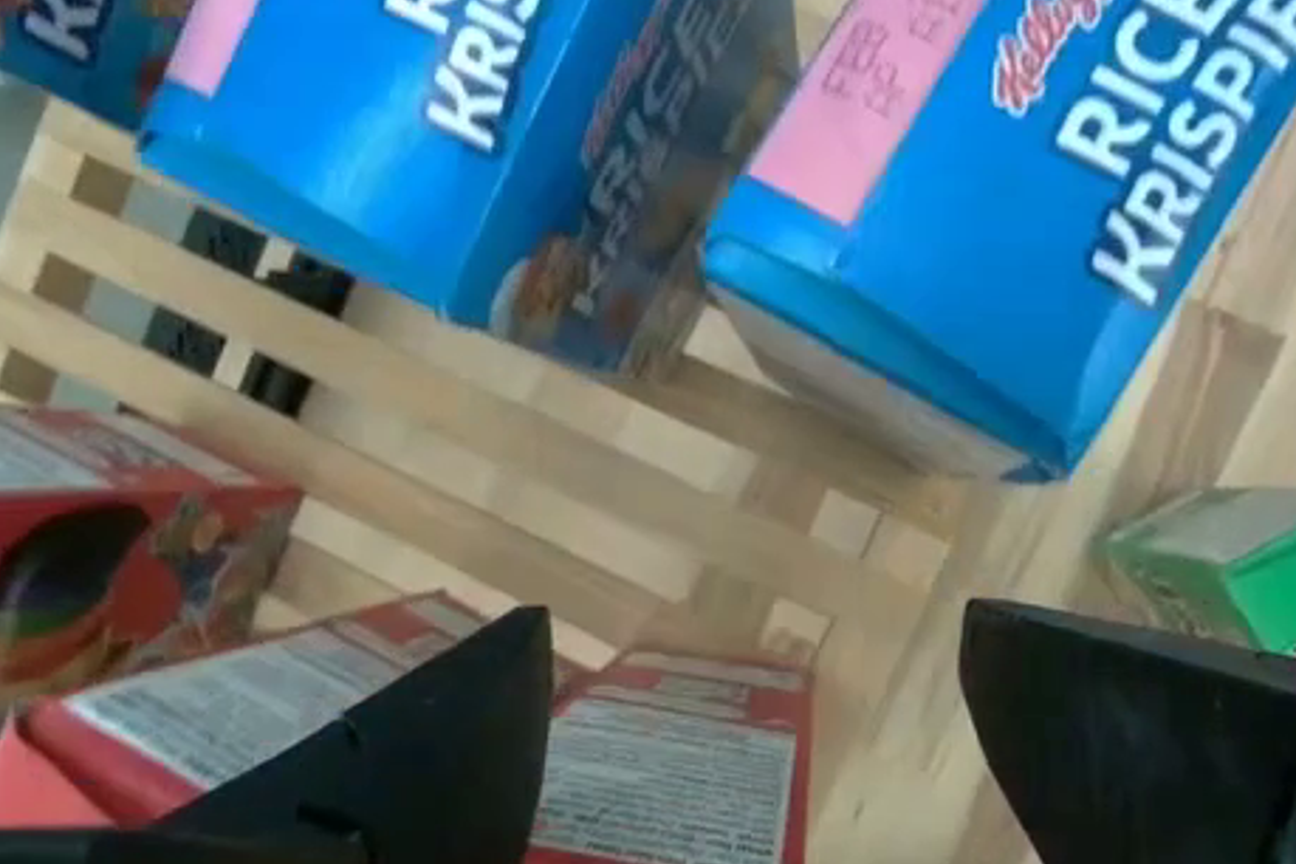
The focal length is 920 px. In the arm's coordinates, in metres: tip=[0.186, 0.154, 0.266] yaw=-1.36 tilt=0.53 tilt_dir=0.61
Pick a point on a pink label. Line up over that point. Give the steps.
Pink label: at (865, 74)
Spot straight below the gripper: (816, 632)
Error right in the image: about 0.015 m
Error up in the image: about 0.053 m
Image right, in the arm's axes = (cos(yaw), sin(yaw)) = (cos(-1.36), sin(-1.36)) = (0.209, -0.978)
Image up, in the arm's axes = (-sin(yaw), cos(yaw)) = (0.978, 0.209)
Move = error right * image right + error up * image up = 0.015 * (0.209, -0.978) + 0.053 * (0.978, 0.209) = (0.055, -0.004) m
New position = tip + move = (0.186, 0.154) + (0.055, -0.004) = (0.241, 0.150) m
Distance to move = sqrt(0.055^2 + (-0.004)^2) = 0.055 m
Lined up to begin with (within 0.02 m)? 0.055 >= 0.02, so no
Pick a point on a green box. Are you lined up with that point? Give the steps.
Green box: at (1272, 568)
Spot straight below the gripper: (816, 632)
Error right in the image: about 0.119 m
Error up in the image: about 0.015 m
Image right, in the arm's axes = (cos(yaw), sin(yaw)) = (cos(-1.36), sin(-1.36)) = (0.209, -0.978)
Image up, in the arm's axes = (-sin(yaw), cos(yaw)) = (0.978, 0.209)
Move = error right * image right + error up * image up = 0.119 * (0.209, -0.978) + 0.015 * (0.978, 0.209) = (0.040, -0.113) m
New position = tip + move = (0.186, 0.154) + (0.040, -0.113) = (0.226, 0.041) m
Distance to move = sqrt(0.040^2 + (-0.113)^2) = 0.120 m
Lined up (within 0.02 m)? 0.120 >= 0.02, so no
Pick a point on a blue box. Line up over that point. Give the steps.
Blue box: at (481, 128)
Spot straight below the gripper: (816, 632)
Error right in the image: about -0.022 m
Error up in the image: about 0.053 m
Image right, in the arm's axes = (cos(yaw), sin(yaw)) = (cos(-1.36), sin(-1.36)) = (0.209, -0.978)
Image up, in the arm's axes = (-sin(yaw), cos(yaw)) = (0.978, 0.209)
Move = error right * image right + error up * image up = -0.022 * (0.209, -0.978) + 0.053 * (0.978, 0.209) = (0.047, 0.033) m
New position = tip + move = (0.186, 0.154) + (0.047, 0.033) = (0.233, 0.187) m
Distance to move = sqrt(0.047^2 + 0.033^2) = 0.057 m
Lined up to begin with (within 0.02 m)? 0.057 >= 0.02, so no
